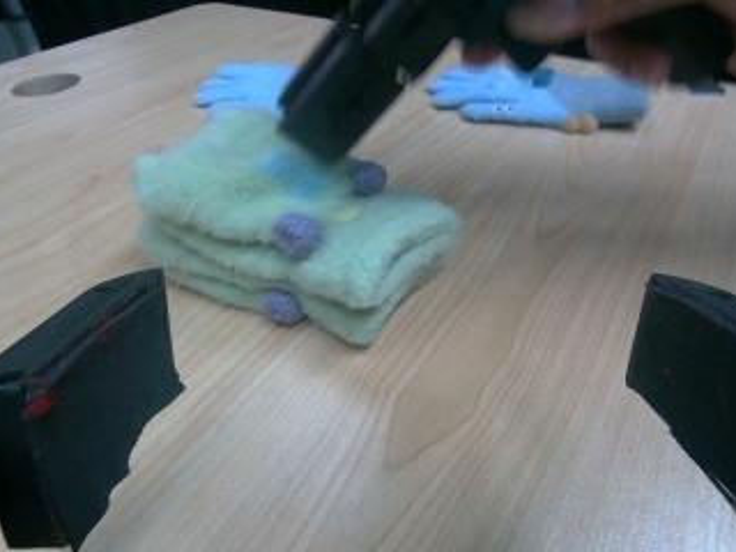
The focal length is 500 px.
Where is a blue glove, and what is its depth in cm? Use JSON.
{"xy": [497, 95], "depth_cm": 31.7}
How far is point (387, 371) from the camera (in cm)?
16.9
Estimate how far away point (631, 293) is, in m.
0.194
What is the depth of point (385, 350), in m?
0.175
